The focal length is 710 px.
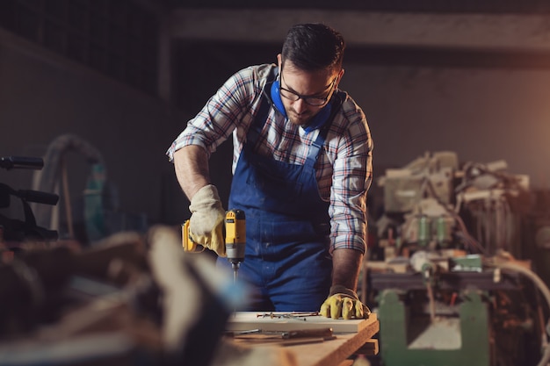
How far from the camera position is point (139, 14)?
9.05 meters

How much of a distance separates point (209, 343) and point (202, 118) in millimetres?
1862

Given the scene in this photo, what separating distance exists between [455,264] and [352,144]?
2480mm

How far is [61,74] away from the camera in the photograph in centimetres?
692

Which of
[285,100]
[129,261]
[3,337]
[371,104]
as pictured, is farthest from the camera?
[371,104]

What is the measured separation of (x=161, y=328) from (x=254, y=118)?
1969 mm

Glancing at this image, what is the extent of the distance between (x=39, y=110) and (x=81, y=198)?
1.05 metres

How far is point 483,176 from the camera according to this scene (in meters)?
6.26

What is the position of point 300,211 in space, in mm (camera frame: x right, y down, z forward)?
(98, 109, 2674)

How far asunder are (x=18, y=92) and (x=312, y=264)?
4483 mm

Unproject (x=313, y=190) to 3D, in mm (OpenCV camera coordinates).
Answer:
(144, 30, 2682)

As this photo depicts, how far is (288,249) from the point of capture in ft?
8.55

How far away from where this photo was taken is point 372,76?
38.0 feet

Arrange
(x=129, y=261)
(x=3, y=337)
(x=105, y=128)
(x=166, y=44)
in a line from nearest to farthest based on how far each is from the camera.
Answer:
1. (x=3, y=337)
2. (x=129, y=261)
3. (x=105, y=128)
4. (x=166, y=44)

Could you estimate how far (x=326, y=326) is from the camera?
1.78m

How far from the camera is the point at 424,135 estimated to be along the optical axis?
36.9 ft

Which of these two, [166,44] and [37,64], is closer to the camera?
[37,64]

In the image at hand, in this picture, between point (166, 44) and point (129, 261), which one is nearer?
point (129, 261)

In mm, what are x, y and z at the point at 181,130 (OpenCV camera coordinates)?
(-1314, -740, 9977)

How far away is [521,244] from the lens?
6660 millimetres

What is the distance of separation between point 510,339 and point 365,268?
112 centimetres

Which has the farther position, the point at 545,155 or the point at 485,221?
the point at 545,155

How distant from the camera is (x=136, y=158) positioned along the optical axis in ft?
28.4
